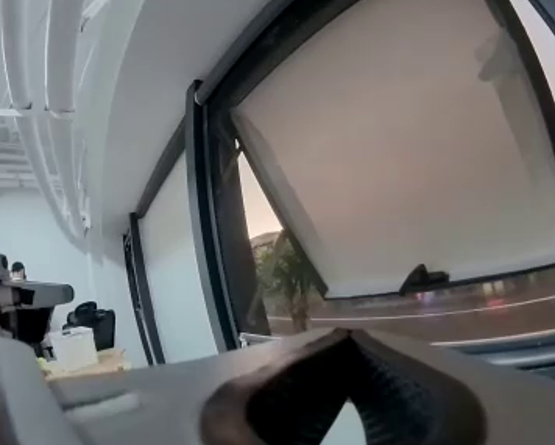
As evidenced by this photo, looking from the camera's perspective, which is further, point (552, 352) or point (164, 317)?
point (164, 317)

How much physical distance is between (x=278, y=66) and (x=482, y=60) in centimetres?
54.0

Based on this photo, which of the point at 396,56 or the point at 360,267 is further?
the point at 360,267

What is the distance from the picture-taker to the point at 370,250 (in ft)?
2.181

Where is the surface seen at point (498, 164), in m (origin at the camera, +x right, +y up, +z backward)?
(0.454, 0.123, -0.343)

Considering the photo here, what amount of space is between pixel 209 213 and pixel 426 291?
65.9 centimetres

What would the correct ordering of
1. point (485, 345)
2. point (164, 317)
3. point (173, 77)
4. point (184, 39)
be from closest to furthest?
point (485, 345) → point (184, 39) → point (173, 77) → point (164, 317)

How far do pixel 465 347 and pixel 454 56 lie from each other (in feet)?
1.772

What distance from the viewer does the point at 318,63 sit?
0.542m

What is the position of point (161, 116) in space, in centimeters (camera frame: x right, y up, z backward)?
(-51.1, 43.4, -96.0)

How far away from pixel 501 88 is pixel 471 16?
166 mm

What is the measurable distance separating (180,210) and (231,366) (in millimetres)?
1181

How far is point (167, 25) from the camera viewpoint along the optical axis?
554mm

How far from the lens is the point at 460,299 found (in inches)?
19.34

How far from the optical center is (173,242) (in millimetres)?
1287

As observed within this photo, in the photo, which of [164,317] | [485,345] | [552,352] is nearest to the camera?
[552,352]

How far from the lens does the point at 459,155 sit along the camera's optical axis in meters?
0.399

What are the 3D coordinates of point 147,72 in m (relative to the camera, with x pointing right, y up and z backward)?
(-0.466, 0.484, -0.712)

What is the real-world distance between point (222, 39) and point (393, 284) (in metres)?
0.920

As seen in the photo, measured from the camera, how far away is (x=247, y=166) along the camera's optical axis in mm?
818

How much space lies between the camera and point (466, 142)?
0.377 meters

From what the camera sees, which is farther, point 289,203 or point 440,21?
point 289,203

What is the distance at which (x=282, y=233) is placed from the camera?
0.823 meters
